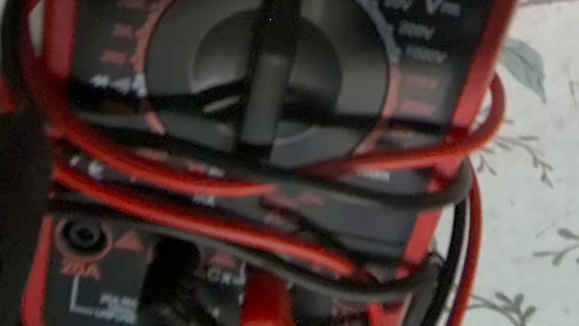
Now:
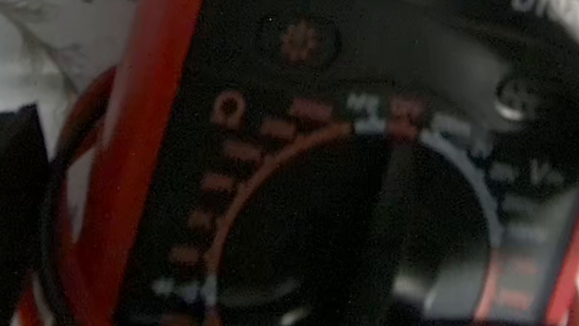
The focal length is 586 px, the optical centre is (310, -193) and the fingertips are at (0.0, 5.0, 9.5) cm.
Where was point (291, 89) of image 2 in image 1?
out of view
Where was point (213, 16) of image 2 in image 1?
out of view
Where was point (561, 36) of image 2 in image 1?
out of view
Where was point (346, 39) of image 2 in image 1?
out of view
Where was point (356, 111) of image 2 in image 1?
out of view
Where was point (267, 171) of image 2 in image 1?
out of view
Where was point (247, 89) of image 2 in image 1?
out of view
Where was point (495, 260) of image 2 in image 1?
[395, 75]
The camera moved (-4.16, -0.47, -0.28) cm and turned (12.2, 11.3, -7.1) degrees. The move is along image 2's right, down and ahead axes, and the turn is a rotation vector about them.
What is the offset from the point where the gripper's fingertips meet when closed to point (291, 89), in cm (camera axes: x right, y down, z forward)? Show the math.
In image 1: out of view, so can't triangulate
Depth ≈ 8.9 cm
Right of the camera ≈ -0.3 cm
Down from the camera ≈ 4.0 cm
From the fingertips = (right, down, depth) − fingertips = (-0.3, 4.0, 8.9) − (0.0, 5.0, 9.5) = (-0.3, -1.0, -0.6) cm
Between the fingers? maybe
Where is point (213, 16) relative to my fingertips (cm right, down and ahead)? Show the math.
In image 1: out of view, so can't triangulate
Depth ≈ 8.7 cm
Right of the camera ≈ -1.4 cm
Down from the camera ≈ 2.9 cm
From the fingertips = (right, down, depth) − fingertips = (-1.4, 2.9, 8.7) − (0.0, 5.0, 9.5) = (-1.4, -2.1, -0.8) cm
Between the fingers? no
